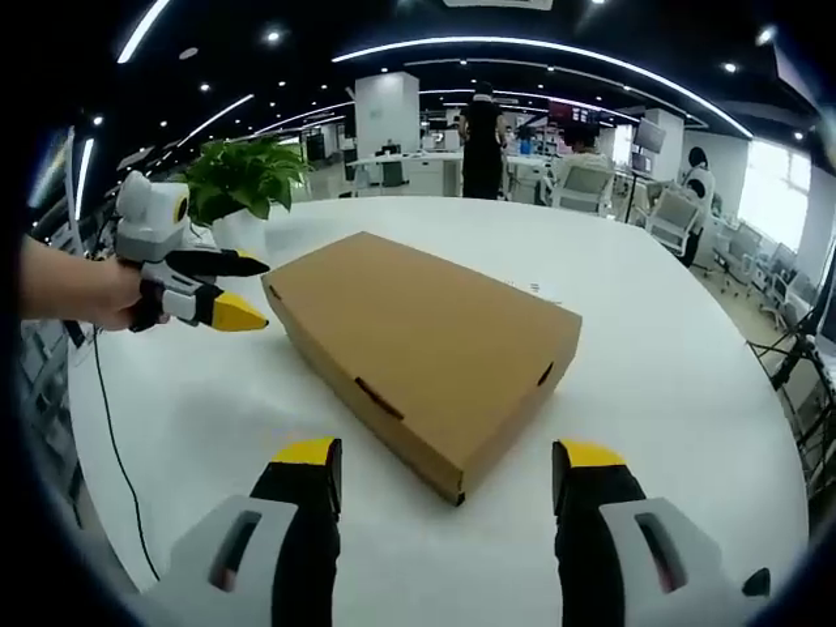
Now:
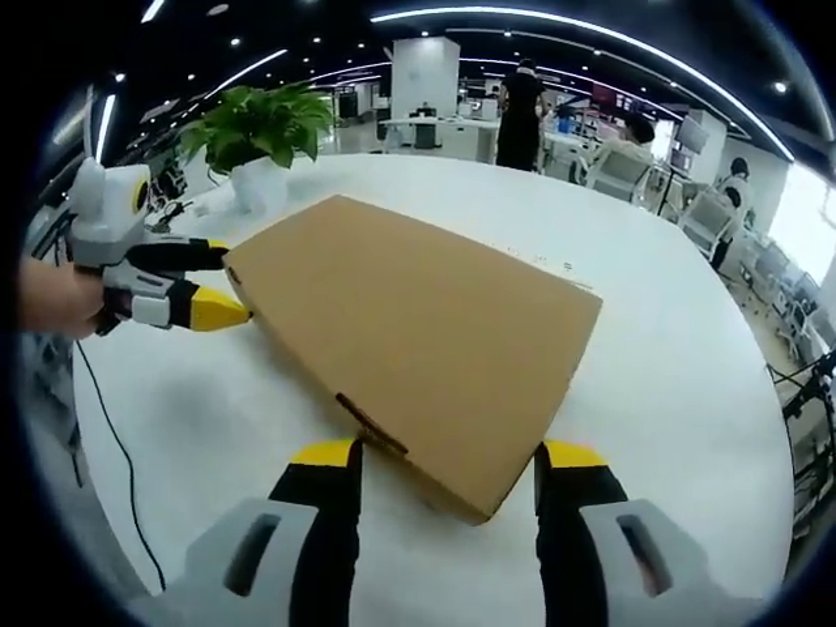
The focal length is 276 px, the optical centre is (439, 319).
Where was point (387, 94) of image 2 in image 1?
[352, 135]
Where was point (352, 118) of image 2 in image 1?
[319, 160]
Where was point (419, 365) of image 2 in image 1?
[402, 387]
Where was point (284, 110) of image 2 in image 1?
[258, 163]
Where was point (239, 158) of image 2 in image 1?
[219, 211]
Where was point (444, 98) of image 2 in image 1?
[407, 133]
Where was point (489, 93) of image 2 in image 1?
[450, 123]
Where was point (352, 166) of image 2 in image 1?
[326, 212]
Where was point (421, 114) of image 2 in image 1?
[386, 152]
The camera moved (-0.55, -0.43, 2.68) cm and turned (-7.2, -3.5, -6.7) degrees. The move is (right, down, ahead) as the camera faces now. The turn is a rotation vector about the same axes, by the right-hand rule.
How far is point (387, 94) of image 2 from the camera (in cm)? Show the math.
In image 1: (352, 135)
Lens distortion: too large to triangulate
Estimated depth ≈ 406.0 cm
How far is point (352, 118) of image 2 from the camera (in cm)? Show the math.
In image 1: (319, 160)
Lens distortion: too large to triangulate
Estimated depth ≈ 456.0 cm
